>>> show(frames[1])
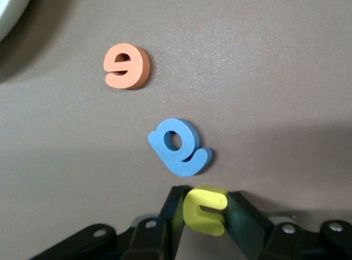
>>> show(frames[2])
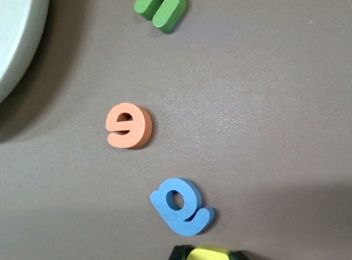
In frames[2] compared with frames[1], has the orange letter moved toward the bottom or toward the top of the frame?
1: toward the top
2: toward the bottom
2: toward the bottom
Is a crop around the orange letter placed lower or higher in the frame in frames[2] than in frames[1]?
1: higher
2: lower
2: lower
